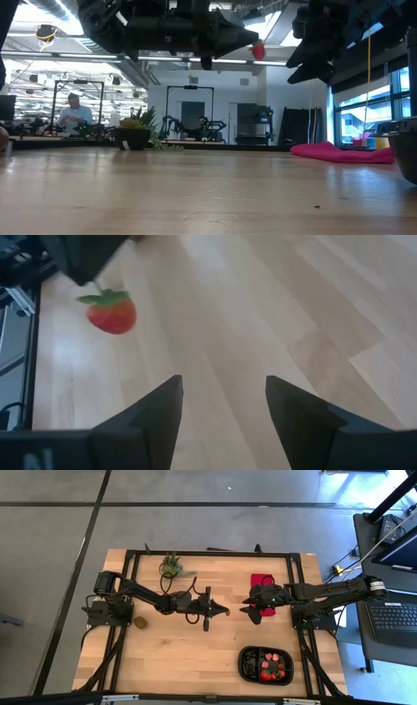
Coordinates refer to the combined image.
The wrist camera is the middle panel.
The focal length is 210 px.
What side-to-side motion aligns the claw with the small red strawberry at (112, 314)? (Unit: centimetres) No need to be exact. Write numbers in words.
seven centimetres left
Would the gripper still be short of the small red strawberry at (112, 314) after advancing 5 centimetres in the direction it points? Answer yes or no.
no
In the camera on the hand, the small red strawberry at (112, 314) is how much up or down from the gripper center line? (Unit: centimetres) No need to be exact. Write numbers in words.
three centimetres up
